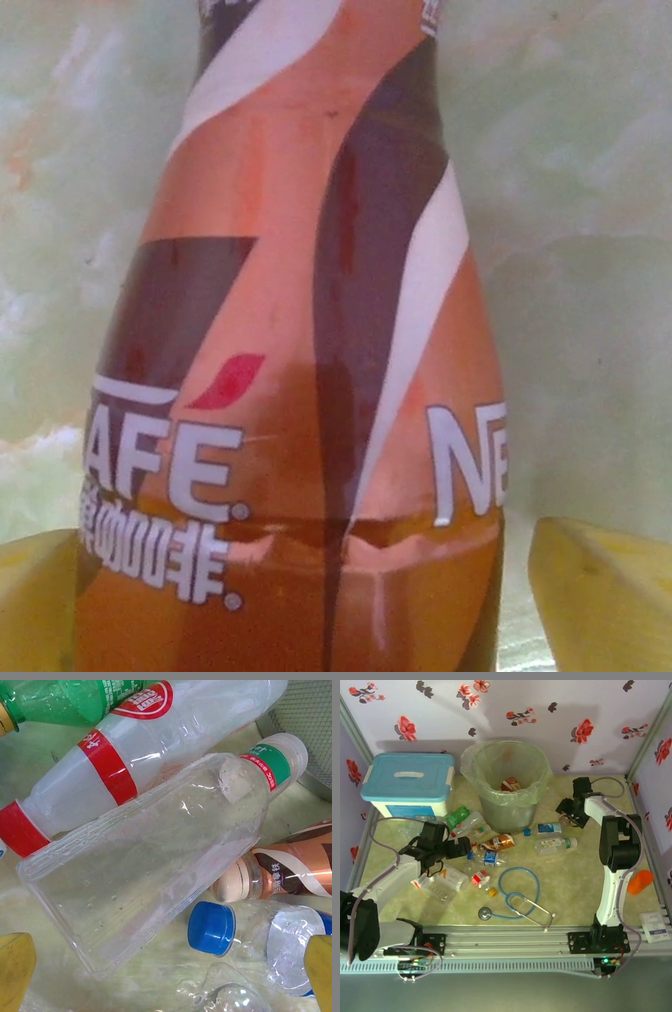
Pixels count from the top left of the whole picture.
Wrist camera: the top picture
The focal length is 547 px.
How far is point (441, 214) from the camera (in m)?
0.06
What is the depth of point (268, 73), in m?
0.06
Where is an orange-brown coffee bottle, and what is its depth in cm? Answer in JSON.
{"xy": [298, 421], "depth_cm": 5.5}
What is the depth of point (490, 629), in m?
0.06
